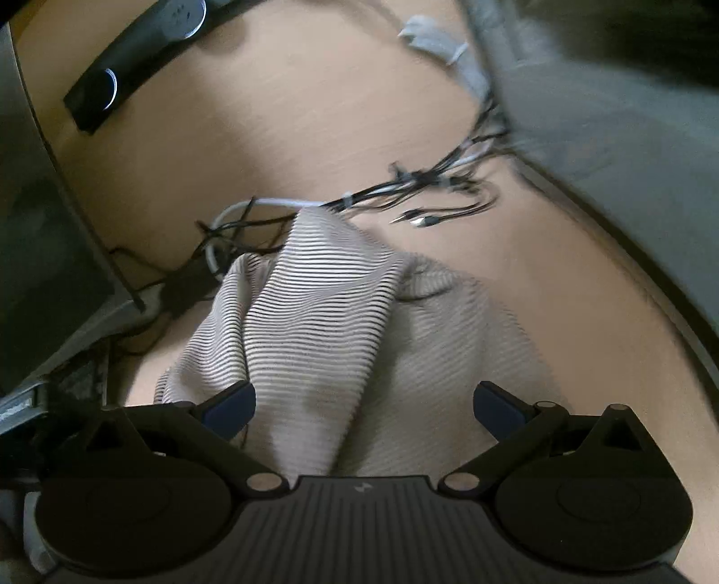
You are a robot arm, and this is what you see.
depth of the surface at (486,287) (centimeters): 20.4
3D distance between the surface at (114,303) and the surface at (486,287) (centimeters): 32.1
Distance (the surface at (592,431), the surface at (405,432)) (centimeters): 10.6
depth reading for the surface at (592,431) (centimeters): 6.6
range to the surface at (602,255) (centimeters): 18.1
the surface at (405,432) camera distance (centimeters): 16.0
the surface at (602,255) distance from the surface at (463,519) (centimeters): 20.6
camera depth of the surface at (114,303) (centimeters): 25.7
